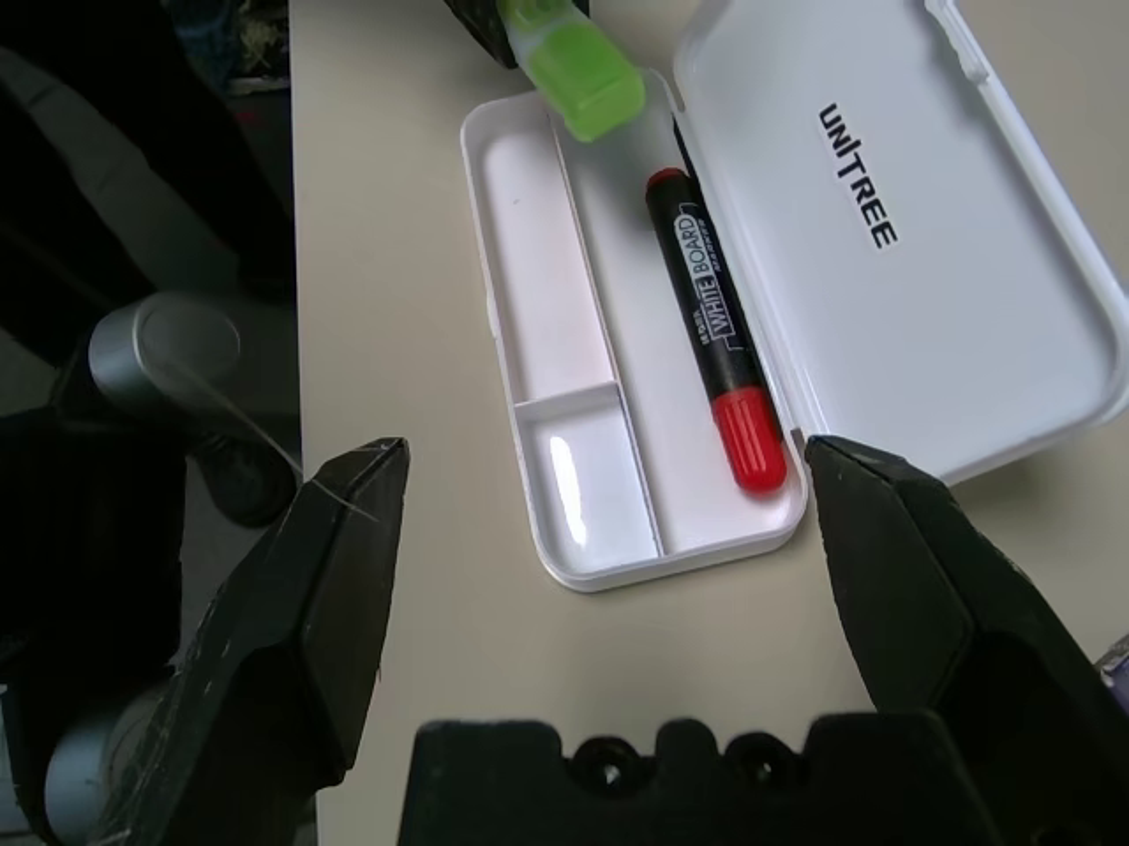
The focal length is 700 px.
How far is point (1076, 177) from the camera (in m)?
0.251
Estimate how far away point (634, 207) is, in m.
0.269
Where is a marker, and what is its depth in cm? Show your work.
Location: (711, 312)
Edge pixels: (689, 339), (745, 322)
Span in pixels = sqrt((745 - 689)^2 + (339 - 322)^2) = 59 px
True span ≈ 1.9 cm
Depth = focal length * true span / span in pixels = 700 * 1.9 / 59 = 22.5 cm
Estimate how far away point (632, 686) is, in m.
0.212
